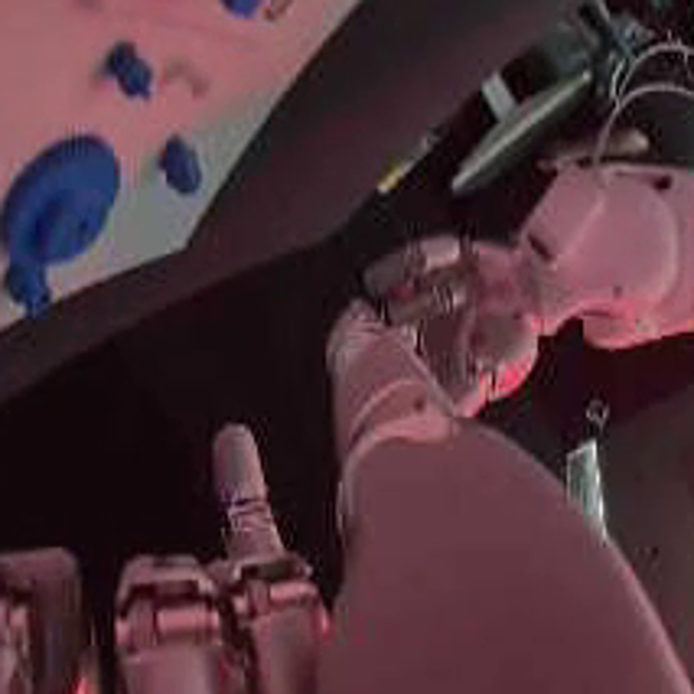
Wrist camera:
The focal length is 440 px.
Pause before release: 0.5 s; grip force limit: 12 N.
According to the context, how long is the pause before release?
The pause before release is 0.5 s.
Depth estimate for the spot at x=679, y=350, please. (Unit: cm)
229.7 centimetres
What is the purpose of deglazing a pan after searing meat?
Deglazing uses liquid to loosen the browned bits from the pan so that they can flavour a sauce.
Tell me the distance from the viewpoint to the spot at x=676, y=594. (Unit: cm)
141.8 centimetres
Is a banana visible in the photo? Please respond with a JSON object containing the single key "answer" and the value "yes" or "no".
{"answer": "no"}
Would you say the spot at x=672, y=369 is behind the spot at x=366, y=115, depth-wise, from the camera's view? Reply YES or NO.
YES
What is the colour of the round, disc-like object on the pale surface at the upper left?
Blue
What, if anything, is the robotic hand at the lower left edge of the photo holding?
Nothing visible
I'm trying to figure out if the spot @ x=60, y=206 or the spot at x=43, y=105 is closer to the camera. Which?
the spot at x=43, y=105
